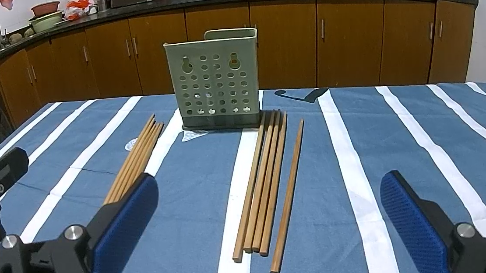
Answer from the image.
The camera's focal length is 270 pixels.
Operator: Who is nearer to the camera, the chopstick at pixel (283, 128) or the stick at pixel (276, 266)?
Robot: stick
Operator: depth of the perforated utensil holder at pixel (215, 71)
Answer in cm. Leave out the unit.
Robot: 38.0
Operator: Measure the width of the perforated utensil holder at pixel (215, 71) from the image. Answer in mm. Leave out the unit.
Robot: 130
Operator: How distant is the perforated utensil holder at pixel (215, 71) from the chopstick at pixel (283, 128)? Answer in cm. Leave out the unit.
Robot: 13.3
